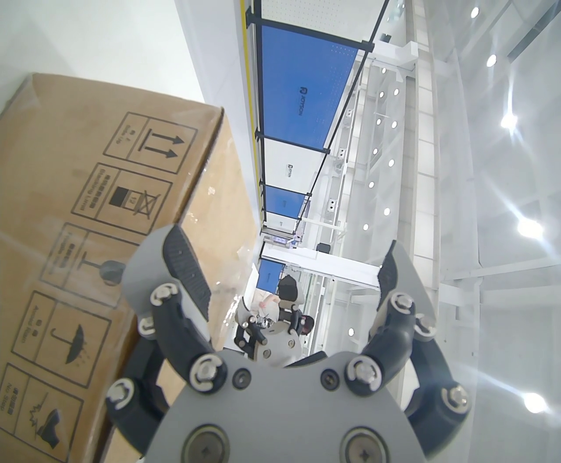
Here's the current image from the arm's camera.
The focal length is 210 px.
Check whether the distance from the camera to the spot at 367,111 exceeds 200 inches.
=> yes
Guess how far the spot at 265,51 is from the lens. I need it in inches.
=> roughly 78.5 inches
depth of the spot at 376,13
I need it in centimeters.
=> roughly 153.7 centimeters
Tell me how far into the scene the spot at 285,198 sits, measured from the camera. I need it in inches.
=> roughly 172.9 inches
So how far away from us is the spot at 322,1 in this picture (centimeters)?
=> roughly 155.1 centimeters
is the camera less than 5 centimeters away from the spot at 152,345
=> no
